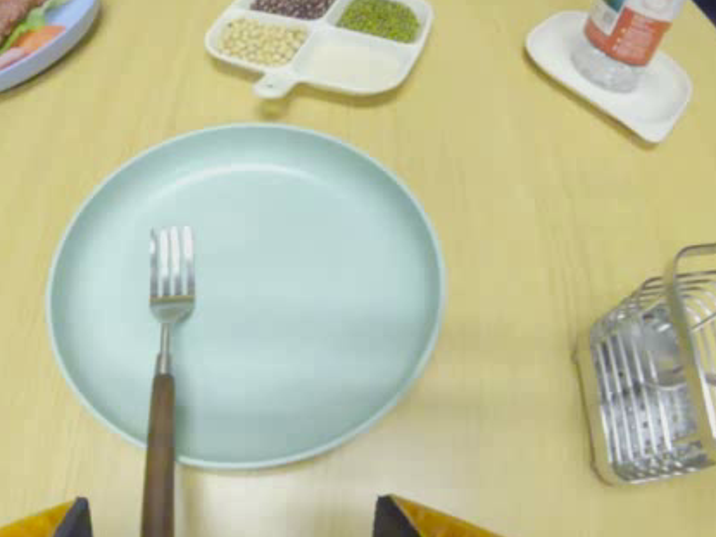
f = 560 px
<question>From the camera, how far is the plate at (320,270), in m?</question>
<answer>Approx. 0.301 m</answer>
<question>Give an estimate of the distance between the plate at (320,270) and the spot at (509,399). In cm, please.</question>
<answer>Approx. 12.9 cm</answer>
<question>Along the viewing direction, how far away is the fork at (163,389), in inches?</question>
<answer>Approx. 9.3 in</answer>
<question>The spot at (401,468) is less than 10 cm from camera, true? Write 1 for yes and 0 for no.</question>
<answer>0</answer>
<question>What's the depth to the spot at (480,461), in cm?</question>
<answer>Approx. 26.0 cm</answer>
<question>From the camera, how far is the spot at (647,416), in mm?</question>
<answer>Approx. 262 mm</answer>
